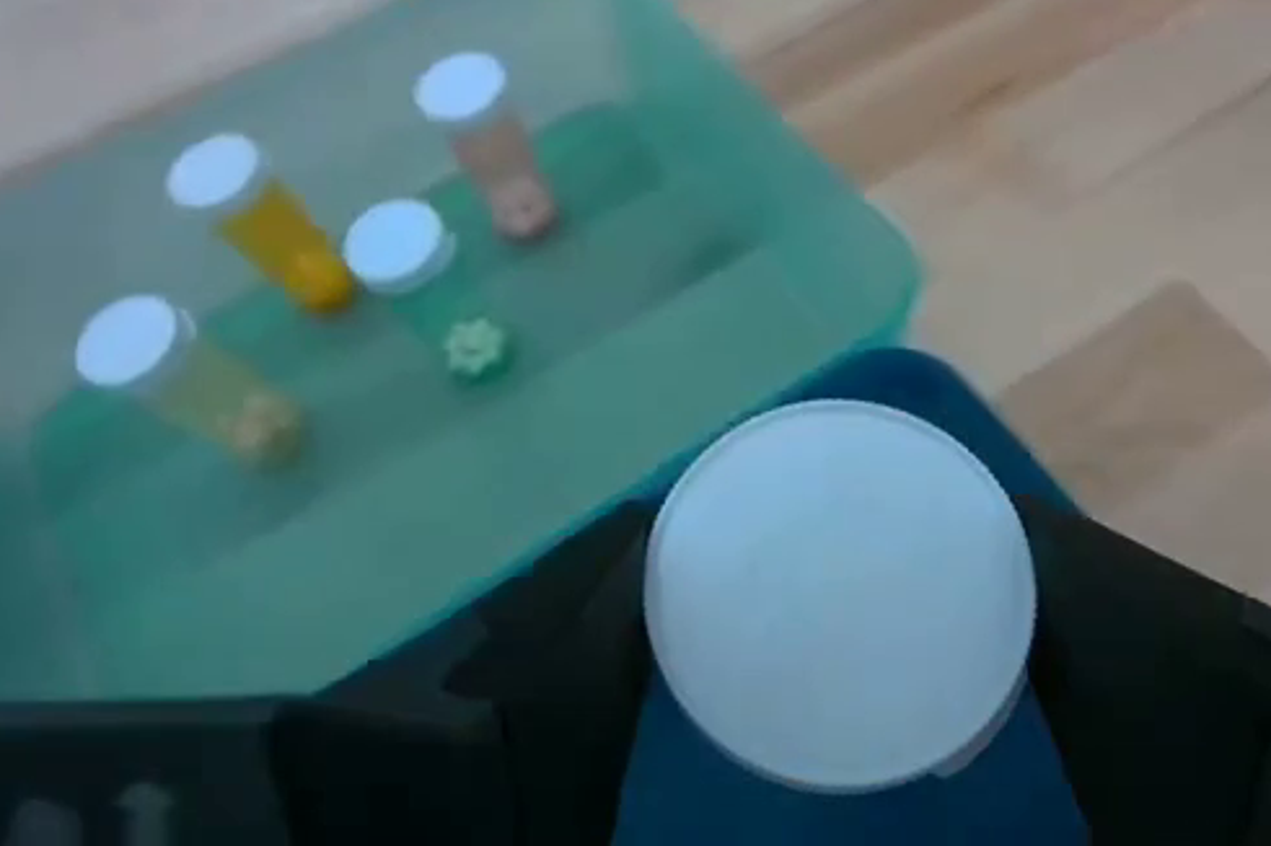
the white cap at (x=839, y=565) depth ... 4.0 in
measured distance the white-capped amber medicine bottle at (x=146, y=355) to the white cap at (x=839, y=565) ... 8.2 in
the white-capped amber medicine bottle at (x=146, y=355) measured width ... 1.0 in
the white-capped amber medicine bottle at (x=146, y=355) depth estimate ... 8.6 in
